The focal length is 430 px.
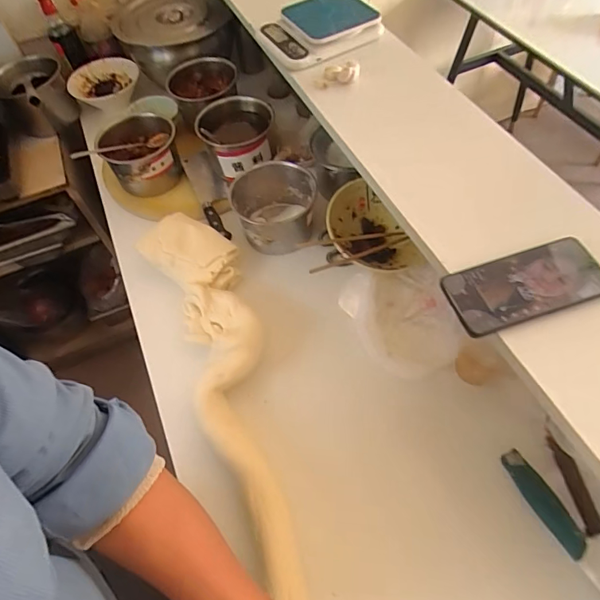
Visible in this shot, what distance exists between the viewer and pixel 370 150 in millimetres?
775

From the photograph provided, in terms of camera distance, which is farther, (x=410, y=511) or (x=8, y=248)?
(x=8, y=248)

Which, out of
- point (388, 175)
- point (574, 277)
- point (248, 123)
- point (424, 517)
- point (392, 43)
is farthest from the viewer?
point (248, 123)

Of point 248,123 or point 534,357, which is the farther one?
point 248,123

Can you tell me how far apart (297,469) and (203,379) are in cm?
20.6

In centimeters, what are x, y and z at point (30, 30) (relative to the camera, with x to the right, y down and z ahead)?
(-61.7, -61.6, 97.4)

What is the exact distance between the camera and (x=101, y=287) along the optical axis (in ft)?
4.426

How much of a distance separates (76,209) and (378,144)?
0.715 meters

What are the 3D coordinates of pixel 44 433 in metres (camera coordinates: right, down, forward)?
(-0.183, 0.095, 0.304)

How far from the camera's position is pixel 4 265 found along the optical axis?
3.341 ft

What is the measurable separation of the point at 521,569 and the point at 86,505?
1.813 ft

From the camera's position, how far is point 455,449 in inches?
24.96

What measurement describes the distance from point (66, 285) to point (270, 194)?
0.919m

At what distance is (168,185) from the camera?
88.4cm

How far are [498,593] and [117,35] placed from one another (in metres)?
1.313

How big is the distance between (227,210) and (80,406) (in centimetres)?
58.3

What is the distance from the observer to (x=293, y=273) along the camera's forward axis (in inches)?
31.25

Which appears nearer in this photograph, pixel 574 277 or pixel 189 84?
pixel 574 277

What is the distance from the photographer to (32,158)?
1.012m

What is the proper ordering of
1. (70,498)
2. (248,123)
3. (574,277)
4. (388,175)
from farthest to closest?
(248,123), (388,175), (574,277), (70,498)

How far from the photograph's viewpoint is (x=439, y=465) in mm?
640

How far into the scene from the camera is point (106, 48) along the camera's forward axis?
1.041m

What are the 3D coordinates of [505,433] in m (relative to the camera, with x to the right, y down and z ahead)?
(0.292, 0.191, 0.606)
